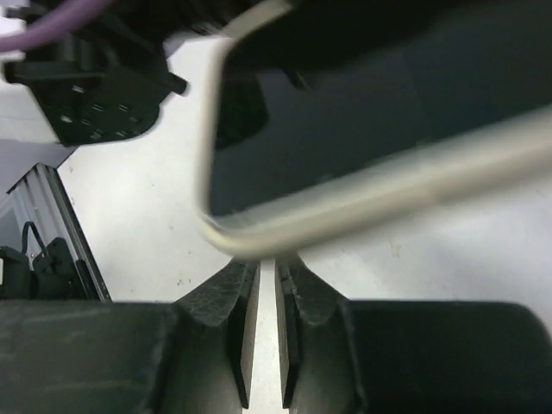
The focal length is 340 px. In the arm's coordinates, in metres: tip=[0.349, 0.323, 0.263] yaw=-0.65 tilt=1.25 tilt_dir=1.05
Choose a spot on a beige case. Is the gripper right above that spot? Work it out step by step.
Beige case: pixel (528, 154)
Where the gripper would land: (352, 299)
Gap right in the image ~ 0.072 m
Gap up in the image ~ -0.013 m, after correcting for the viewing angle (in raw pixels, the point is above the landing spot)
Image right, in the arm's axes = (cos(yaw), sin(yaw)) = (cos(-0.65), sin(-0.65)) = (0.796, -0.605)
Image up, in the arm's axes = (-sin(yaw), cos(yaw)) = (0.605, 0.796)
Move = gap right * image right + gap up * image up = 0.072 * (0.796, -0.605) + (-0.013) * (0.605, 0.796) = (0.049, -0.054) m
New position = tip + move = (0.349, 0.323) + (0.049, -0.054) = (0.398, 0.269) m
Length of the move = sqrt(0.049**2 + (-0.054)**2) = 0.073 m
Lined up (within 0.02 m)? 0.073 >= 0.02, so no
